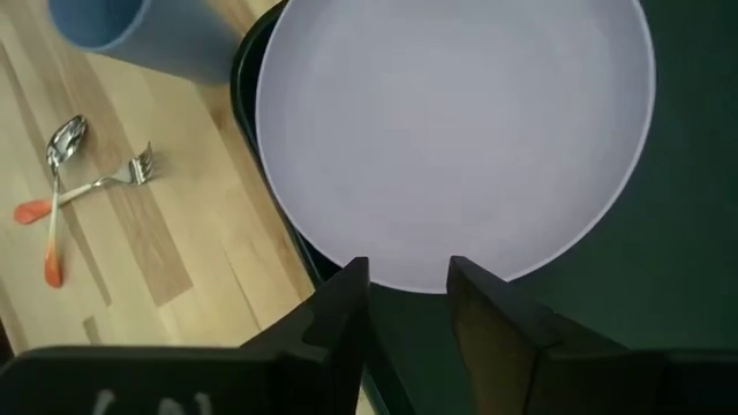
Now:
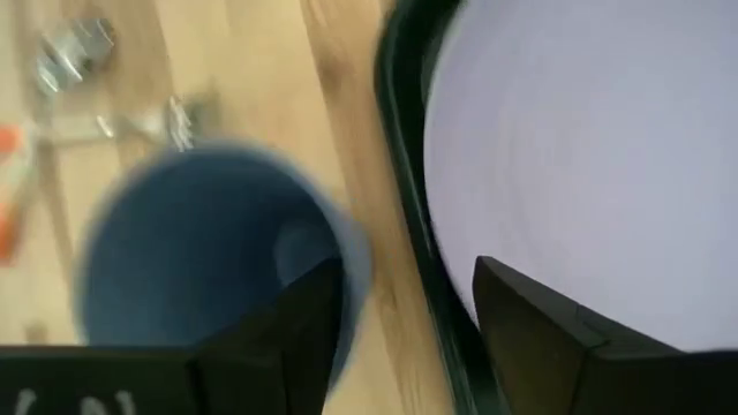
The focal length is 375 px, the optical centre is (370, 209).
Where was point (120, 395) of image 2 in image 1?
on the gripper
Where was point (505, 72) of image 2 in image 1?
[309, 90]
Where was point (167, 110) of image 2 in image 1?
[130, 165]
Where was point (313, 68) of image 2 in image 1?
[208, 115]
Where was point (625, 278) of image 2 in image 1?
[399, 196]
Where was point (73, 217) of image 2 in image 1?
[91, 245]
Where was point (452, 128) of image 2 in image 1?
[280, 133]
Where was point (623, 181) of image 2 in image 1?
[389, 138]
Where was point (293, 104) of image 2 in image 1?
[201, 140]
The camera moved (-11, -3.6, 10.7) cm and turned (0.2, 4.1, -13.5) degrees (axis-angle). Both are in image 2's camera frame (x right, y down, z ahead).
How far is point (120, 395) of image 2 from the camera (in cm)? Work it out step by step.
Match in image 1: it moves with the camera, so can't triangulate
Estimated depth ≈ 3.6 cm
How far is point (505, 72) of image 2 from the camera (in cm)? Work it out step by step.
Match in image 1: (309, 90)
Lens distortion: small
Corrected for the turn = (309, 90) rotated by (-0.2, -4.1, 13.5) degrees = (311, 76)
Shift in x = 311 - 505 = -194 px
Pixels from centre = 311 - 370 = -59 px
Depth = (focal length · move right - pixels from centre · move ahead) / shift = (375 · (-11) - (-59) · 10.7) / (-194) = (-4125 - (-631.3)) / (-194) = -3493.7 / (-194) = 18.0 cm
